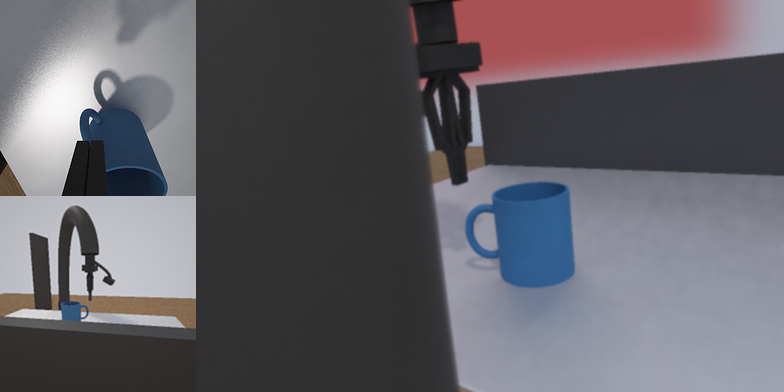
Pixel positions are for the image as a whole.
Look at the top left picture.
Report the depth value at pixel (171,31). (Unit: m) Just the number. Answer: 0.167
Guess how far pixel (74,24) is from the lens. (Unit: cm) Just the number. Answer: 16.5
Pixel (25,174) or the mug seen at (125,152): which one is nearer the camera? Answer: mug seen at (125,152)
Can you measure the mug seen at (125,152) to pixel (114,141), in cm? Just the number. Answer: 1.8
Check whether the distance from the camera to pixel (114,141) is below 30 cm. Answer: yes
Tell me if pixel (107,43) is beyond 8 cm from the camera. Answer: yes
